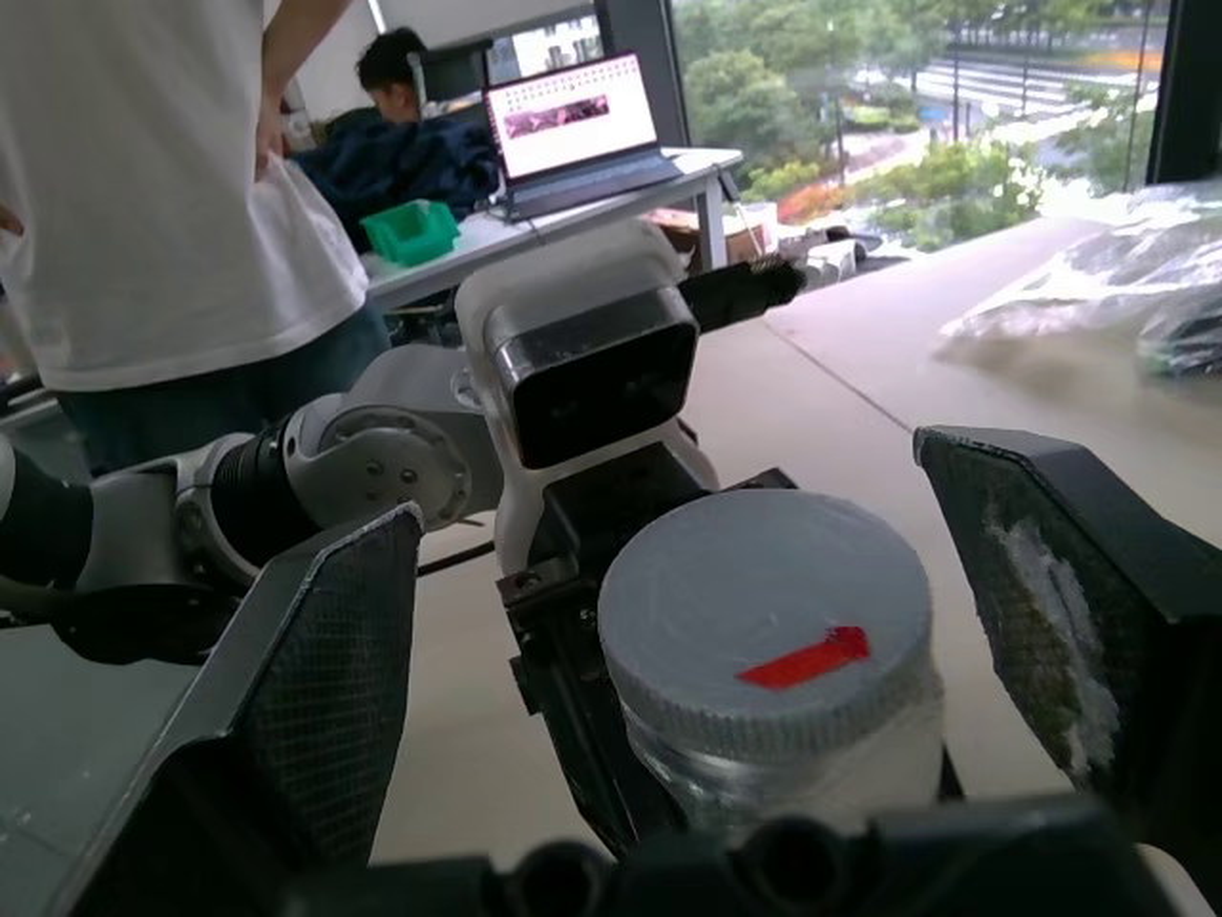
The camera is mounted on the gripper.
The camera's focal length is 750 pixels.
In a nearest-first ordering of the laptop at pixel (575,125) and the lid at pixel (764,595) by distance from the camera, would placing the lid at pixel (764,595) second be wrong or correct?
(A) wrong (B) correct
A
A hand reaching in from which edge of the photo is less likely to knock the white shirt at pixel (174,172), left or right?
(A) left (B) right
B
Suppose a hand passes sideways just in front of the lens, blocking the laptop at pixel (575,125) earlier than the lid at pixel (764,595). From which side, left or right, did it enter?
(A) left (B) right
A
Someone says the laptop at pixel (575,125) is farther from the camera than the lid at pixel (764,595). Are they right?
(A) no (B) yes
B
Along the camera's left-right direction, which way would the lid at pixel (764,595) have to move to get closer to the laptop at pixel (575,125): right or left?
(A) right (B) left
B
